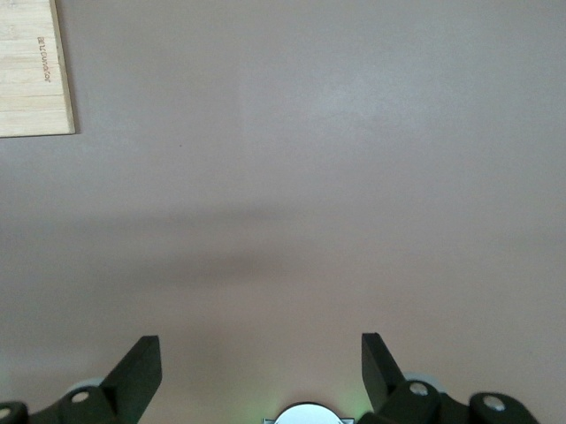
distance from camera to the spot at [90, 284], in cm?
Close to 64.9 cm.

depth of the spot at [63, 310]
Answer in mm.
I'd estimate 662 mm.

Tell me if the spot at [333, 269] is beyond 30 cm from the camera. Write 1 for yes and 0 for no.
1

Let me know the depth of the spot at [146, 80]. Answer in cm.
57.2 cm from the camera.

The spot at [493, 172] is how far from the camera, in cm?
Roughly 57.8 cm from the viewpoint.

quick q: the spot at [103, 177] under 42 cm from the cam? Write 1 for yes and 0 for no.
0

